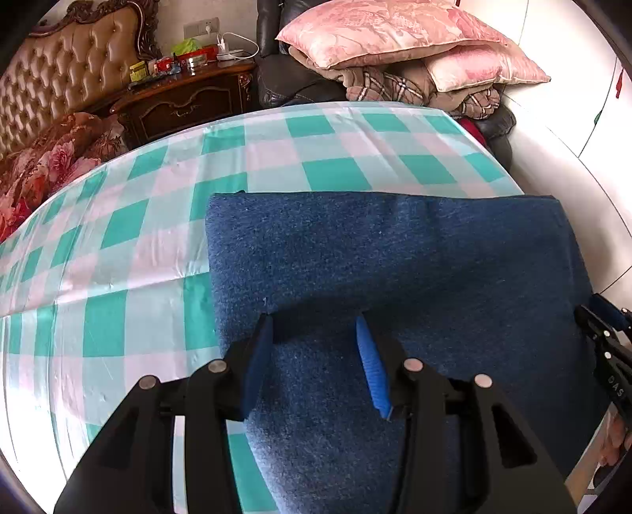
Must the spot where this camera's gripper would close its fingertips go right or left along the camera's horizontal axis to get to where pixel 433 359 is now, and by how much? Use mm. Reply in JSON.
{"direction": "right", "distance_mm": 61}

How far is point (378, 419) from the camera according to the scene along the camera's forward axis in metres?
0.092

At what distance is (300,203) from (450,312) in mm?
105

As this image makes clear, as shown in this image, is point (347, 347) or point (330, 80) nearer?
point (347, 347)

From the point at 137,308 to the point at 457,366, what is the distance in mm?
217

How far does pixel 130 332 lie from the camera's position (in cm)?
13.7

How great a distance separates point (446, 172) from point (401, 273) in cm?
19.5

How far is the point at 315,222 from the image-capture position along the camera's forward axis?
0.131m

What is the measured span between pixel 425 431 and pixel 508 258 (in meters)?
0.146

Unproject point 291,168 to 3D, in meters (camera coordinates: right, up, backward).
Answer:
(-0.024, 0.093, -0.234)

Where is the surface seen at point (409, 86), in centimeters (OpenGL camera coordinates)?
(24.8, 45.6, -48.8)

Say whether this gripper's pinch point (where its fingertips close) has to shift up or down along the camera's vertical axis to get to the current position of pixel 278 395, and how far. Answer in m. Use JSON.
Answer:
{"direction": "down", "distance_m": 0.027}

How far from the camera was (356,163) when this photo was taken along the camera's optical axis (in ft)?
0.794

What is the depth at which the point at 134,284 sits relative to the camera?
157mm

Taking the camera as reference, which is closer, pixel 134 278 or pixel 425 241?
pixel 425 241

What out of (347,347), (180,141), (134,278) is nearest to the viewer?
(347,347)

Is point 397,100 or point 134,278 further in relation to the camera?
point 397,100

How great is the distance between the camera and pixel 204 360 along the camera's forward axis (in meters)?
0.134

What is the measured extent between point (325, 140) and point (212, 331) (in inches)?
9.35

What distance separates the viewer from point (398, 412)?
6.3cm

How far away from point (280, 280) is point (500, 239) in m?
0.151

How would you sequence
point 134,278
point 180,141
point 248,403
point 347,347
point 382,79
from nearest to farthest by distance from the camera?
point 248,403, point 347,347, point 134,278, point 180,141, point 382,79

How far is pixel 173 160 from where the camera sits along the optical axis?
248 mm

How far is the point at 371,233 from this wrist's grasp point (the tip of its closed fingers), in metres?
0.059

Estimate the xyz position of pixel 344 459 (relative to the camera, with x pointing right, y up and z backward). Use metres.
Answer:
(0.013, -0.089, -0.082)

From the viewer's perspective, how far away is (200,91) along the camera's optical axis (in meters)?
0.661

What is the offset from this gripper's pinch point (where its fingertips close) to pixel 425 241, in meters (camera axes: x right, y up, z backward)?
(0.065, 0.046, -0.002)
